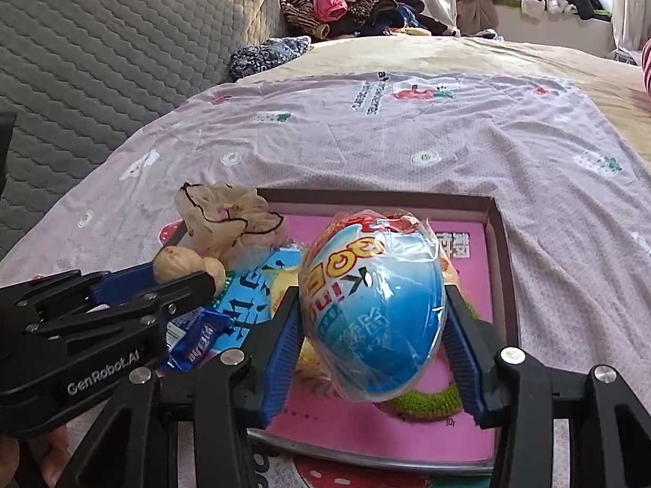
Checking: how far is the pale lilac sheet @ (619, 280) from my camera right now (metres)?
~0.217 metres

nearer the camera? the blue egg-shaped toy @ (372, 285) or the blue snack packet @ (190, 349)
the blue egg-shaped toy

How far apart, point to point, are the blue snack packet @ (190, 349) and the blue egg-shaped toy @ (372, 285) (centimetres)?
~18.5 centimetres

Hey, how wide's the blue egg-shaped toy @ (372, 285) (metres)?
~0.043 metres

